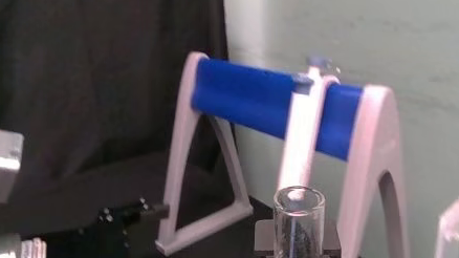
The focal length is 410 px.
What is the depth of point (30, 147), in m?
0.764
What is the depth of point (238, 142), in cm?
125.2
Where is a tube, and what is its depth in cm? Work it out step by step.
Location: (299, 251)
Edges: (274, 253), (322, 253)
Size in pixels = 322 - 274 = 48 px
Physical size ≈ 1.6 cm
Distance = focal length * physical size / size in pixels = 410 * 1.6 / 48 = 13.7 cm
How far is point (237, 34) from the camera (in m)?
1.124
